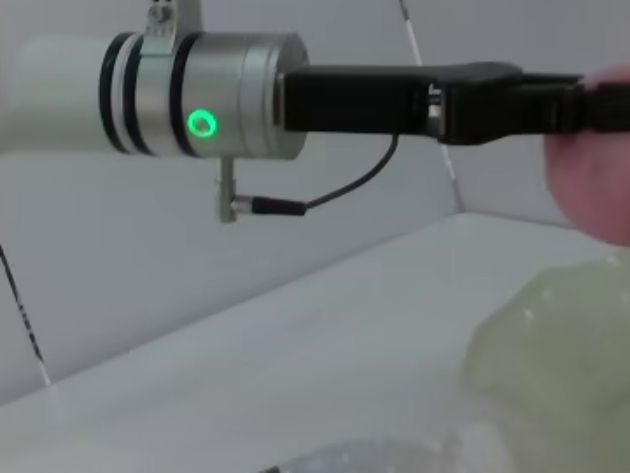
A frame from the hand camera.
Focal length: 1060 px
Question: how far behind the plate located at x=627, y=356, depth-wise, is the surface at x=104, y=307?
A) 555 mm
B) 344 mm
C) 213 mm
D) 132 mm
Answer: B

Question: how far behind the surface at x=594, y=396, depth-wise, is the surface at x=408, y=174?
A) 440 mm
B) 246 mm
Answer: A

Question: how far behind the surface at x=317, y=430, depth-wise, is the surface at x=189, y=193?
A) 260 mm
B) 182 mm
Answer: A

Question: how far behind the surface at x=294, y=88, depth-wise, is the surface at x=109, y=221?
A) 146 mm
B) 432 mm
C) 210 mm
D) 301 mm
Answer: B

